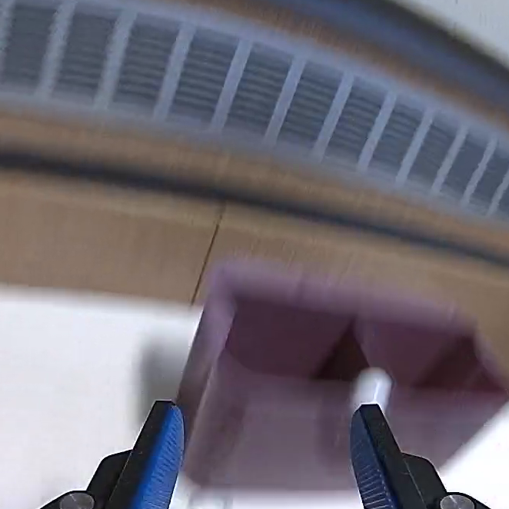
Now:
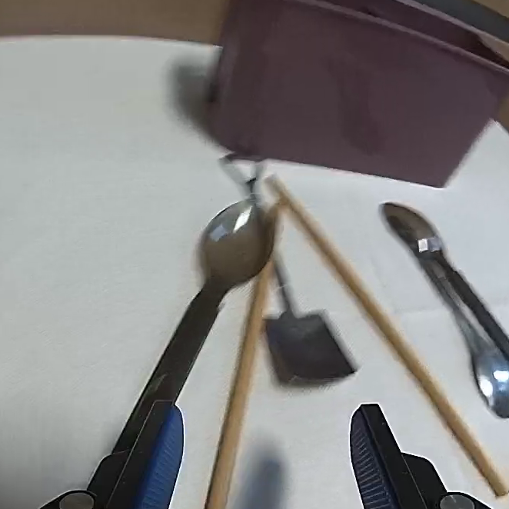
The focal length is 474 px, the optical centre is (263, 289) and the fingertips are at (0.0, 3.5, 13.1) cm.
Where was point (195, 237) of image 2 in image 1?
out of view
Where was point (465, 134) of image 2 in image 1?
[455, 442]
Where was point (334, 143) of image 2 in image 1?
[307, 468]
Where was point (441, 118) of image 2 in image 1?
[426, 431]
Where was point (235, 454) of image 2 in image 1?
out of view
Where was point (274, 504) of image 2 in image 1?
out of view
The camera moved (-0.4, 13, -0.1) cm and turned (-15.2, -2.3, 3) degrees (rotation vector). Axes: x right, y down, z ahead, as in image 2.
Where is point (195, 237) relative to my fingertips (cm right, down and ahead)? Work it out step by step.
Same point in image 1: out of view, so can't triangulate
Depth: about 22.4 cm
Right of the camera = (x - centre x) * depth / focal length = (195 - 263) * 22.4 / 474 = -3.2 cm
Down from the camera = (y - centre y) * depth / focal length = (237 - 289) * 22.4 / 474 = -2.5 cm
Offset = (right, down, depth) - fingertips = (-3.2, -2.5, 22.4) - (0.0, 3.5, 13.1) = (-3.2, -6.0, 9.3) cm
Between the fingers? no
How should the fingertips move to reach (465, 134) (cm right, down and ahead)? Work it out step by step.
Same point in image 1: (455, 442)
Lens distortion: too large to triangulate
Depth: about 28.7 cm
Right of the camera: about 13.6 cm
Down from the camera: about -10.5 cm
Offset = (right, down, depth) - fingertips = (13.6, -10.5, 28.7) - (0.0, 3.5, 13.1) = (13.6, -14.0, 15.6) cm
Between the fingers? no
